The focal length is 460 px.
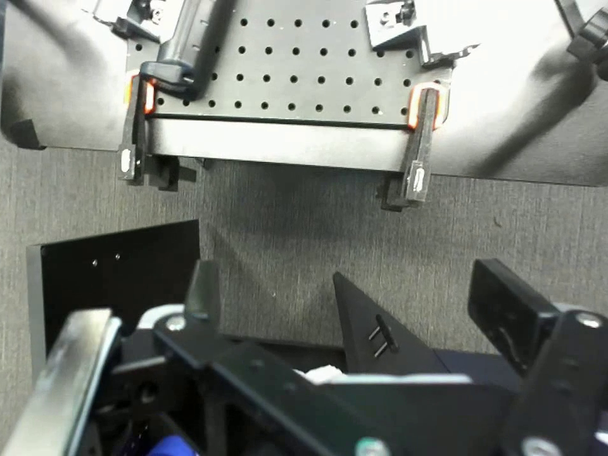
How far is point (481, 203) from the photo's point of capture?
132.1cm

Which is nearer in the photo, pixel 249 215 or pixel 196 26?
pixel 196 26

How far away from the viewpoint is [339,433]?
0.235ft

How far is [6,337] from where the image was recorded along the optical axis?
1421 mm

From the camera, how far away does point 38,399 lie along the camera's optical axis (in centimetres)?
8.3

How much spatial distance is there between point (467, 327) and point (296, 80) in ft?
3.615

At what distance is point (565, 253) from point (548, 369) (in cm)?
137.7

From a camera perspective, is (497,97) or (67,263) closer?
(497,97)

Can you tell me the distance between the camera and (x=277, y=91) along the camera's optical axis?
442mm

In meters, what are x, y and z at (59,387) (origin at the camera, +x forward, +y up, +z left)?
(0.087, -0.031, 0.047)

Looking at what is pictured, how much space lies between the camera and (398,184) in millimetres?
477

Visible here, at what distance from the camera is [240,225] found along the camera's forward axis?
1.381 m

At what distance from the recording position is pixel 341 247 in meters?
1.367

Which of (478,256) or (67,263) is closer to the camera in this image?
(67,263)

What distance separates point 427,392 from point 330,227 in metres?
1.272

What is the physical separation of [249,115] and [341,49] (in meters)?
0.105

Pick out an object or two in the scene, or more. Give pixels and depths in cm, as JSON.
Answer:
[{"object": "door", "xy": [365, 316], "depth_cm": 84.6}]

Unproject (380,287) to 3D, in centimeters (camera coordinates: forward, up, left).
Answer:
(136.6, -17.1, -22.0)
